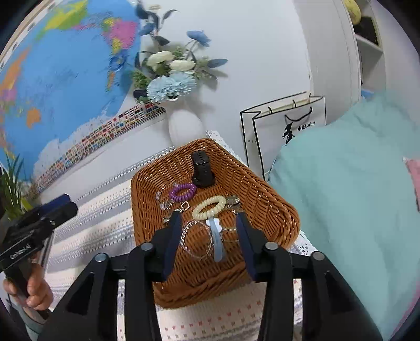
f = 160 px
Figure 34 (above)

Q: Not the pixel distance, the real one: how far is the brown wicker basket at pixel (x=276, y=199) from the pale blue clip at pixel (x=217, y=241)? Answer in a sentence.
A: They're about 96 millimetres apart.
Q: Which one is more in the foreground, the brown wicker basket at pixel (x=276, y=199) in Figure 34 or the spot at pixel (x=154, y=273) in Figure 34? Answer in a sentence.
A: That's the spot at pixel (x=154, y=273) in Figure 34.
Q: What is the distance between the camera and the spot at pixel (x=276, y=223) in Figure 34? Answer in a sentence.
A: It's about 183 millimetres away.
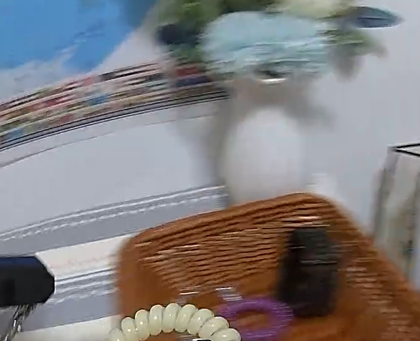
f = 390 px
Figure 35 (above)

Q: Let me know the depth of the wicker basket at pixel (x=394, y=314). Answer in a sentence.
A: It's about 236 millimetres away.
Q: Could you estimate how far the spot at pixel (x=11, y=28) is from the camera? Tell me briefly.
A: 406 millimetres from the camera.
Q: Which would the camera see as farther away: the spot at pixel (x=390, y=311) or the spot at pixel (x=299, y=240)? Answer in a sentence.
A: The spot at pixel (x=299, y=240) is more distant.
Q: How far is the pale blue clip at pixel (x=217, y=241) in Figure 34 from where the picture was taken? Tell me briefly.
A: Approximately 207 millimetres.
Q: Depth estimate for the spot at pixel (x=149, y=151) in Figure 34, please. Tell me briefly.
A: 505 millimetres from the camera.
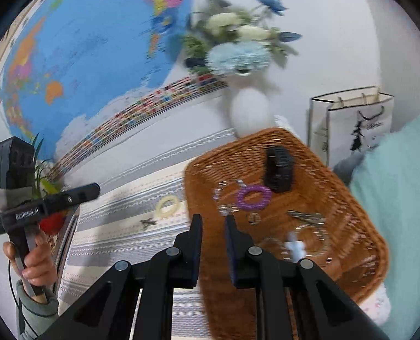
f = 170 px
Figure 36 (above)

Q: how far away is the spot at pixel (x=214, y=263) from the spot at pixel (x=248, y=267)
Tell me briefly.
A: Best guess: 124 millimetres.
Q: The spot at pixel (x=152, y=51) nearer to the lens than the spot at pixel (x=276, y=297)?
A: No.
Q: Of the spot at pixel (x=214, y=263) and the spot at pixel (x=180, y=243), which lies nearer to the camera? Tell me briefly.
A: The spot at pixel (x=180, y=243), by the look of it.
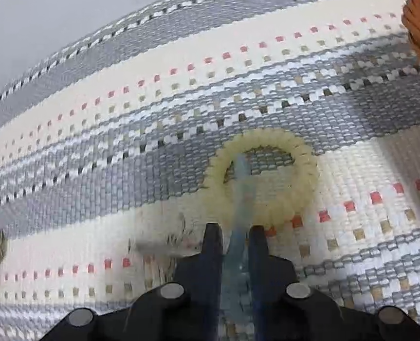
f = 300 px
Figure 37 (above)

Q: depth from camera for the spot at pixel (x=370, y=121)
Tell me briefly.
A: Roughly 144 millimetres.
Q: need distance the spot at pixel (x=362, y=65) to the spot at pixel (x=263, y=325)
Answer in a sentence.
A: It comes to 162 millimetres.
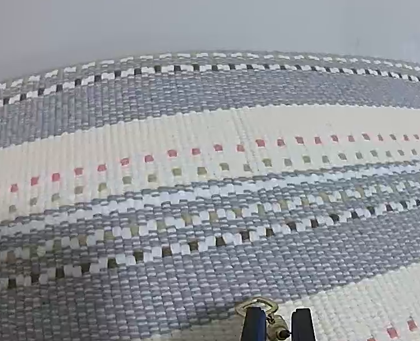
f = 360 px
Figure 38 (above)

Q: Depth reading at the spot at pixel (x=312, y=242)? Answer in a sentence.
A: Its depth is about 169 millimetres.
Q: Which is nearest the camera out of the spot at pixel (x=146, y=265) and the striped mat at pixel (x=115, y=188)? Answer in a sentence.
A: The nearer one is the spot at pixel (x=146, y=265).
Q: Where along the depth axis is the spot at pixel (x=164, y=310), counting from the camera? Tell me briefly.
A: Roughly 140 millimetres from the viewpoint.
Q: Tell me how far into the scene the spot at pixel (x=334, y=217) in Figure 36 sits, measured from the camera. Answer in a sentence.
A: I'd say 164 millimetres.
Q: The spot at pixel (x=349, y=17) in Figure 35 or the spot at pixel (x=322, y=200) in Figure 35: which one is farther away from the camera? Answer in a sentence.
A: The spot at pixel (x=349, y=17) in Figure 35 is deeper.
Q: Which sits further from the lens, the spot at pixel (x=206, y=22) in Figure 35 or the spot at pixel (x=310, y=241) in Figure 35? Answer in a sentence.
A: It's the spot at pixel (x=206, y=22) in Figure 35.
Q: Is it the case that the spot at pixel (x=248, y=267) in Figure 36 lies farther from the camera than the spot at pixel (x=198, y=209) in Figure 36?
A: No.
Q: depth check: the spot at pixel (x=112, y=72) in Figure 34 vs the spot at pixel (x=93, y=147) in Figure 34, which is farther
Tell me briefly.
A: Probably the spot at pixel (x=93, y=147) in Figure 34.
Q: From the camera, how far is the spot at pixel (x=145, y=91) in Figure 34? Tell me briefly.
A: Maybe 357 millimetres.
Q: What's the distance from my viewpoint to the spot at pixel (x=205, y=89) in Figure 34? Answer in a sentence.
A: It's roughly 453 millimetres from the lens.
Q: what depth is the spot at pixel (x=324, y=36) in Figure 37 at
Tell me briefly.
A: 180 millimetres, roughly.
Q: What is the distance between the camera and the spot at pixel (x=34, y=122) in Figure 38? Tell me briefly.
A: 201 millimetres or so.
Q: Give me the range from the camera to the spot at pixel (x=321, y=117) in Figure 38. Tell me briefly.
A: Roughly 229 millimetres.
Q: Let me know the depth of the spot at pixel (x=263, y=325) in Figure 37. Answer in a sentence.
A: The depth is 71 millimetres.
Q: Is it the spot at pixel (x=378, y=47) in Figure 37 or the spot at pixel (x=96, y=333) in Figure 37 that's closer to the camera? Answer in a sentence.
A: The spot at pixel (x=96, y=333) in Figure 37 is closer.
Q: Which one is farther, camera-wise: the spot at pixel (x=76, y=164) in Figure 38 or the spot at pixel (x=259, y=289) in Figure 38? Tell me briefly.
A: Looks like the spot at pixel (x=76, y=164) in Figure 38.
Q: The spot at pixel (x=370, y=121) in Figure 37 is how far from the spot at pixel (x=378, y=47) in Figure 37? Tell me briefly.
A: ~62 millimetres
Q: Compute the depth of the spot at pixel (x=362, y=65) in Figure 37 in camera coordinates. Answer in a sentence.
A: The camera is 161 millimetres from the spot at pixel (x=362, y=65) in Figure 37.
